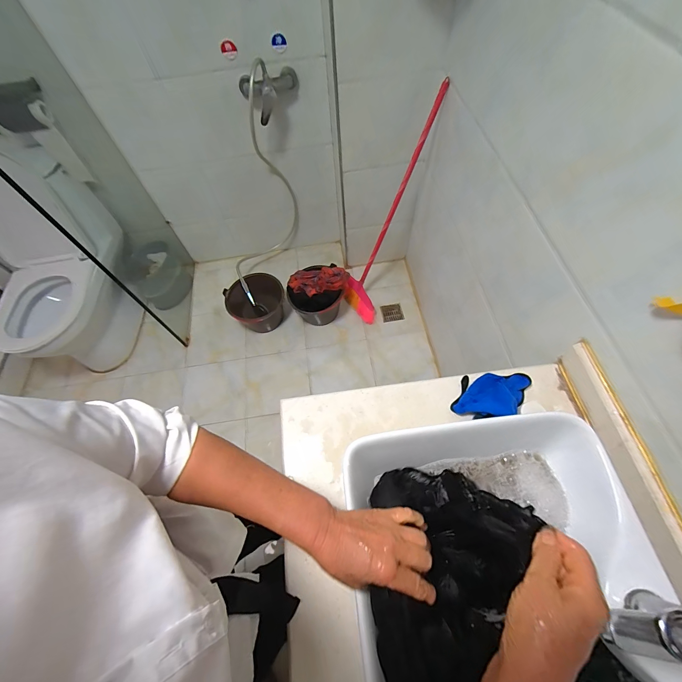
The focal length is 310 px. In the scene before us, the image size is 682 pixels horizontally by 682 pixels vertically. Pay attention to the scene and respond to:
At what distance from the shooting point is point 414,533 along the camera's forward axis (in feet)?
1.217

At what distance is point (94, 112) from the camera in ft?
4.023

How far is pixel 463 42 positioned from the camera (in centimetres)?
85.6

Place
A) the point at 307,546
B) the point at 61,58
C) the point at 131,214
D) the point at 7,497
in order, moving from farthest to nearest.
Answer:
the point at 131,214, the point at 61,58, the point at 307,546, the point at 7,497

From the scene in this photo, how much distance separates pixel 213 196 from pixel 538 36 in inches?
54.96

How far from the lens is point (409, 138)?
3.664ft

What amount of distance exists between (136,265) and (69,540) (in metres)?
1.679

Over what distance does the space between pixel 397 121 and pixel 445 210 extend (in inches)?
14.52

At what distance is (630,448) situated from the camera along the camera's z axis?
502 millimetres

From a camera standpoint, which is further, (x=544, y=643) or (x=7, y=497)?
(x=544, y=643)

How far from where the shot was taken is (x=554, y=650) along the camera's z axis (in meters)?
0.240

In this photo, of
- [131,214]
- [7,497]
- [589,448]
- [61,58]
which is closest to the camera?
[7,497]

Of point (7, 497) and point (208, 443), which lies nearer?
point (7, 497)

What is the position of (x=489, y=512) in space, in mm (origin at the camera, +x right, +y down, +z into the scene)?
(163, 188, 343)

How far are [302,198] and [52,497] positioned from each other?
1.620 metres

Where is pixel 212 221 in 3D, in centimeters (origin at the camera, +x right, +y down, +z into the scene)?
(-68.4, -63.1, 165.6)

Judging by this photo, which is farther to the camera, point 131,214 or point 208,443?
point 131,214

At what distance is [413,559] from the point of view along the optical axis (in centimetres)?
34.7

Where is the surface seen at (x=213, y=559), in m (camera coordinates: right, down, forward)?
(-0.151, 0.258, 0.369)

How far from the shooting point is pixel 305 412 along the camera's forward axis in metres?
0.620

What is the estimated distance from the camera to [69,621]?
175 mm

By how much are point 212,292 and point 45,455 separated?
1.664 metres

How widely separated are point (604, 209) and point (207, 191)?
158.1 cm
